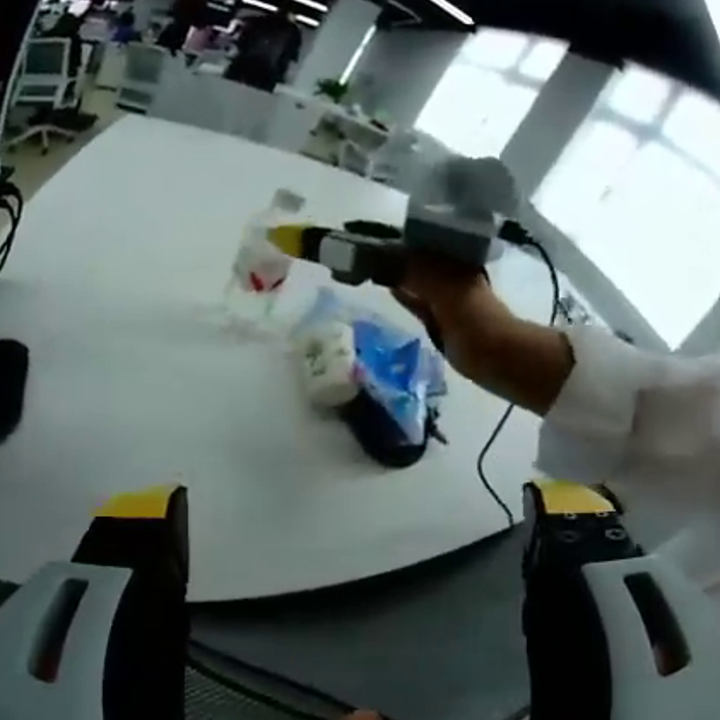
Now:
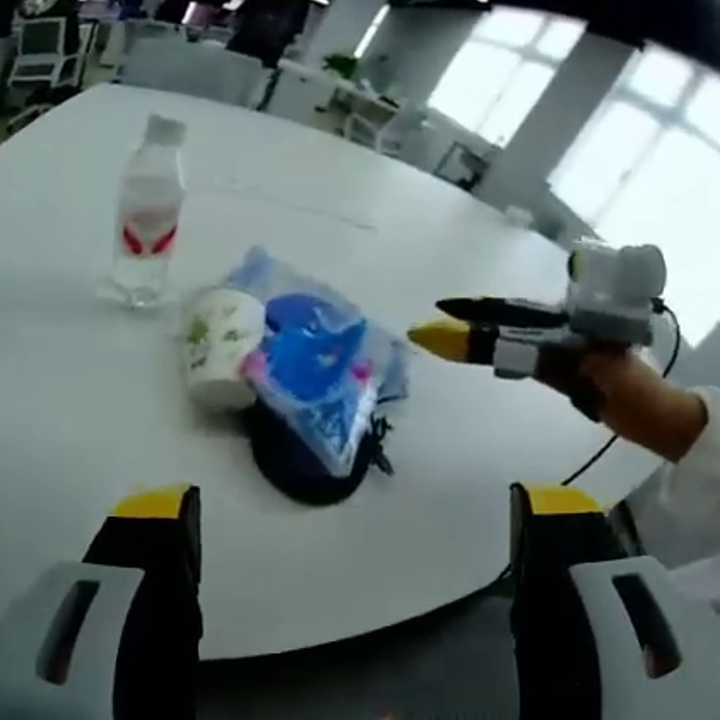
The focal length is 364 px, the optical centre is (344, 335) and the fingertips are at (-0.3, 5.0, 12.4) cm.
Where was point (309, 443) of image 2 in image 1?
[400, 423]
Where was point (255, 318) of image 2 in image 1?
[351, 340]
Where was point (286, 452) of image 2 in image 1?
[380, 430]
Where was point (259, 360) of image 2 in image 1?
[362, 368]
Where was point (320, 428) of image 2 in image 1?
[409, 412]
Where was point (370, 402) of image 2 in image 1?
[424, 396]
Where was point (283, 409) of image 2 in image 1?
[382, 401]
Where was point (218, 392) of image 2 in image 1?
[334, 391]
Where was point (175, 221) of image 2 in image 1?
[289, 266]
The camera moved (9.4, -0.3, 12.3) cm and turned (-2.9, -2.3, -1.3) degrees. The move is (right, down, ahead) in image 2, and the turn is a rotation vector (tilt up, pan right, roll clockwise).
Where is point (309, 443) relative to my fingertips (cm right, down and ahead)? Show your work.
Match in image 1: (400, 423)
Lens distortion: small
Without the rotation = (400, 423) rotated by (2.9, 2.3, 1.3) degrees = (413, 406)
Shift in x = 413 − 309 = 104 px
Pixels from centre = 413 − 344 = 69 px
Depth = (focal length × move right − pixels from centre × move ahead) / shift = (364 × 9.4 − 69 × 12.3) / 104 = (3421.6 − 848.7) / 104 = 2572.9 / 104 = 24.7 cm
Right of the camera ≈ -2.5 cm
Down from the camera ≈ 7.6 cm
Offset = (right, down, depth) − fingertips = (-2.5, 7.6, 24.7) − (-0.3, 5.0, 12.4) = (-2.2, 2.6, 12.3) cm
If I closed now, would that point be between the fingertips? no
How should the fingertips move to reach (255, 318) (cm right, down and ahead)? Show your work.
Match in image 1: (351, 340)
Lens distortion: small
Without the rotation = (351, 340) rotated by (2.9, 2.3, 1.3) degrees = (366, 322)
Shift in x = 366 − 255 = 111 px
Pixels from centre = 366 − 344 = 22 px
Depth = (focal length × move right − pixels from centre × move ahead) / shift = (364 × 9.4 − 22 × 12.3) / 111 = (3421.6 − 270.6) / 111 = 3151 / 111 = 28.4 cm
Right of the camera ≈ -7.1 cm
Down from the camera ≈ -1.4 cm
Offset = (right, down, depth) − fingertips = (-7.1, -1.4, 28.4) − (-0.3, 5.0, 12.4) = (-6.8, -6.4, 16.0) cm
If I closed now, would that point be between the fingertips? no
